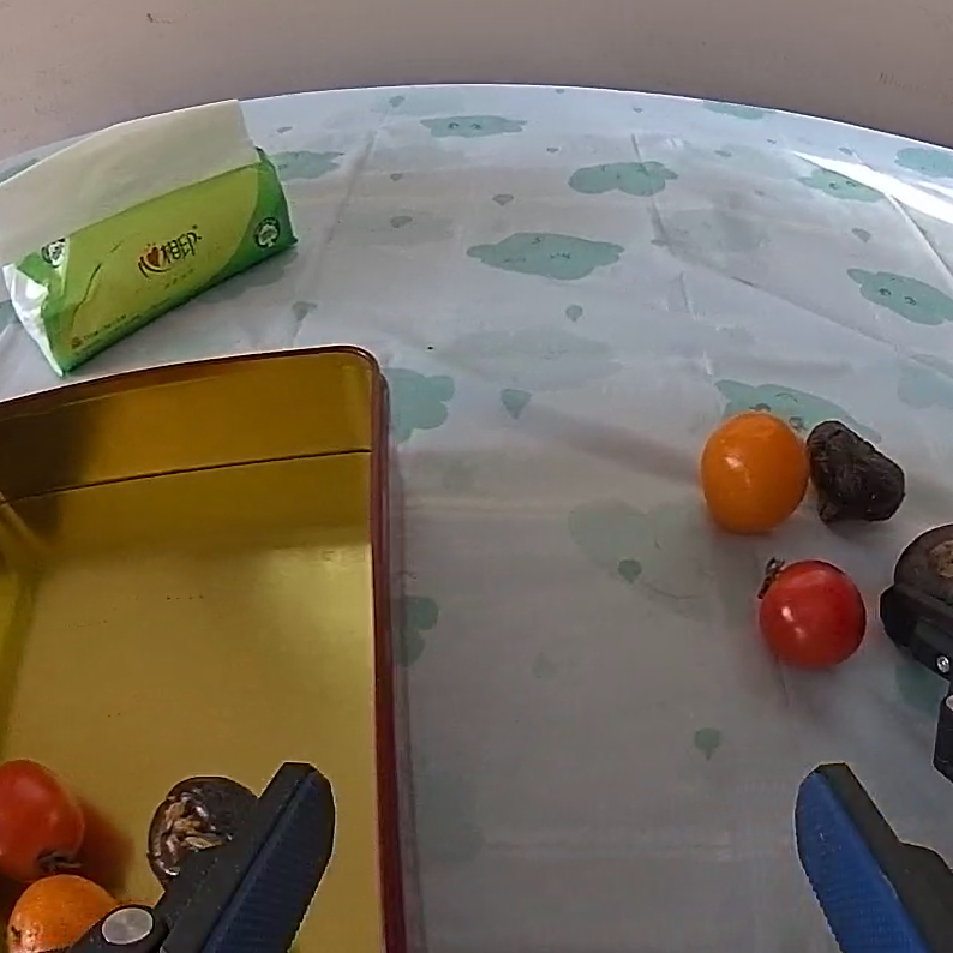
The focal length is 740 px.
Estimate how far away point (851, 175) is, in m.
0.420
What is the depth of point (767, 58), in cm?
60.9
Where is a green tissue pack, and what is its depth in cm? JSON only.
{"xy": [132, 220], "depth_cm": 25.4}
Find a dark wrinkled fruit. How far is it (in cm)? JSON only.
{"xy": [858, 485], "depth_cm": 22.5}
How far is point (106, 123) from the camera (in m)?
0.623
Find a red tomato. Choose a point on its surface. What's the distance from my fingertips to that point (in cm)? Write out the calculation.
Where the fingertips would meet: at (562, 771), depth ≈ 13.1 cm
Red tomato: at (811, 615), depth ≈ 19.5 cm
Ahead = object depth - fingertip depth = 19.5 - 13.1 = 6.4 cm
Right of the fingertips ≈ 6.8 cm
Down from the fingertips ≈ -2.5 cm
Total distance = √(ahead² + right² + down²) = √(6.4² + 6.8² + (-2.5)²) = 9.7 cm
